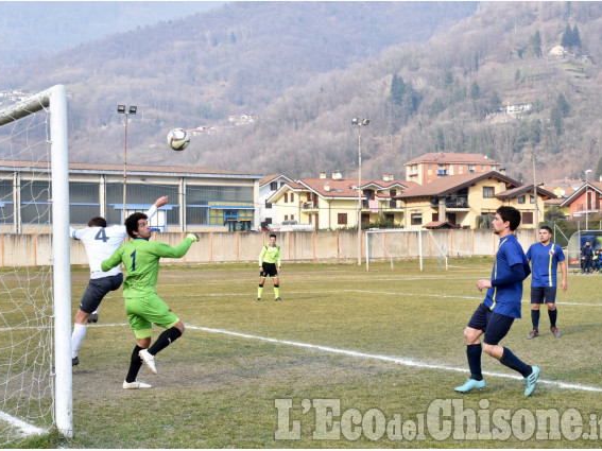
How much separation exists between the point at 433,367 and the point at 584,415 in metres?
2.75

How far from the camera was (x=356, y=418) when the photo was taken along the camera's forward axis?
23.2 ft

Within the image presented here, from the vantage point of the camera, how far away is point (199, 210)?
78.4 meters

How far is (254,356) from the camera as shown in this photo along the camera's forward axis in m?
10.8

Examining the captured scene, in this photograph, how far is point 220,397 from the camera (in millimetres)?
8028

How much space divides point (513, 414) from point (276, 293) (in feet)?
46.5

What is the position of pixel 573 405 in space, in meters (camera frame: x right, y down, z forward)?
(2.65, 1.75, 7.40)

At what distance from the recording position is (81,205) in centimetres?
7022

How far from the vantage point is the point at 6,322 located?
51.4ft

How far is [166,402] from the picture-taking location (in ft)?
25.7

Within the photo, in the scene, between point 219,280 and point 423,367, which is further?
point 219,280

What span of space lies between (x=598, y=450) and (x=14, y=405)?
555cm

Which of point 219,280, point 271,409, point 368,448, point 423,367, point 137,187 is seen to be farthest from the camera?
point 137,187

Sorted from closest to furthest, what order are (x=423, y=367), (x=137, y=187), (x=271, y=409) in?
(x=271, y=409) < (x=423, y=367) < (x=137, y=187)

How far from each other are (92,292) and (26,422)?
11.0ft

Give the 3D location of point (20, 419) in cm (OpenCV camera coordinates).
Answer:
(-264, 183, 712)

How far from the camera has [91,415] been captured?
23.8 ft

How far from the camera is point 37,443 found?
246 inches

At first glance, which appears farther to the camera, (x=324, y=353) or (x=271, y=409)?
(x=324, y=353)

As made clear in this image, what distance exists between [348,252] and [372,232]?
7.41 feet

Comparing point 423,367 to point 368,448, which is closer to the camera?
point 368,448

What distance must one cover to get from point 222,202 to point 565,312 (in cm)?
6433

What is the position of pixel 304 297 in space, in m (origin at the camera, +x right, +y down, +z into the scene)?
(0.09, 2.10, 22.05)
